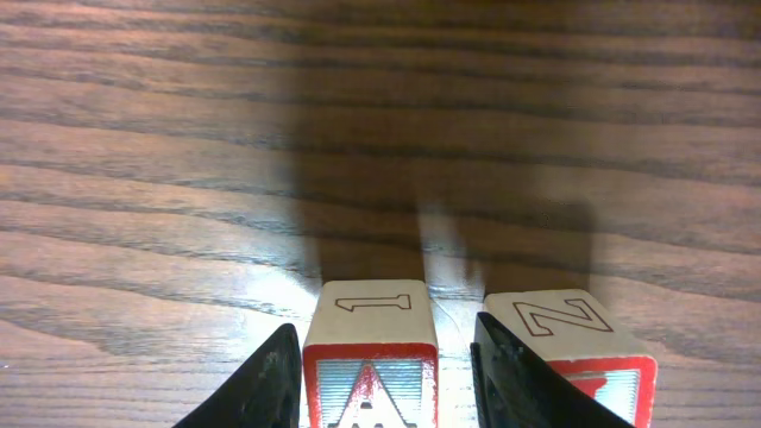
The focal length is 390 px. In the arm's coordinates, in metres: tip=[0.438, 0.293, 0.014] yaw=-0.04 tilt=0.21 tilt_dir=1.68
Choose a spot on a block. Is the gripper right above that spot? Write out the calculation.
Block: at (371, 348)
Going straight down, the gripper lands at: (375, 353)
Error right in the image ≈ -0.001 m
Error up in the image ≈ 0.009 m
Image right, in the arm's axes = (cos(yaw), sin(yaw)) = (cos(-0.04), sin(-0.04)) = (0.999, -0.040)
Image up, in the arm's axes = (-sin(yaw), cos(yaw)) = (0.040, 0.999)
Move = error right * image right + error up * image up = -0.001 * (0.999, -0.040) + 0.009 * (0.040, 0.999) = (-0.001, 0.009) m
New position = tip + move = (0.438, 0.293) + (-0.001, 0.009) = (0.437, 0.302) m
Length of the move = sqrt((-0.001)^2 + 0.009^2) = 0.009 m
Lined up (within 0.02 m)? 0.009 < 0.02, so yes
